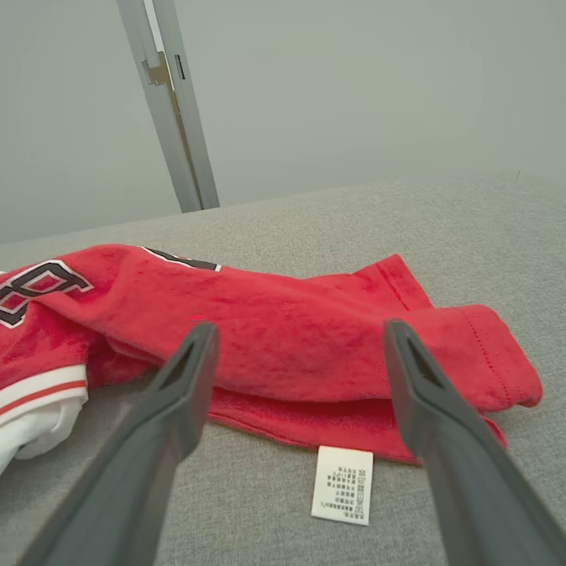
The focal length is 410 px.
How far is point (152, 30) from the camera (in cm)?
61.8
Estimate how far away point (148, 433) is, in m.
0.07
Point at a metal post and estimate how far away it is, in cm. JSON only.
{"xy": [170, 102], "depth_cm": 67.5}
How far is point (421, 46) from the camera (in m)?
0.66
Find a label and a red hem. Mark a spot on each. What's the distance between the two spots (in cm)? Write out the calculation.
Label: pixel (343, 484), depth ≈ 18.4 cm
Red hem: pixel (335, 369), depth ≈ 20.0 cm
Offset across the image ≈ 4.8 cm
Depth offset = 20.0 - 18.4 = 1.6 cm
Distance = sqrt(offset across the image^2 + depth offset^2) = sqrt(4.8^2 + 1.6^2) = 5.1 cm
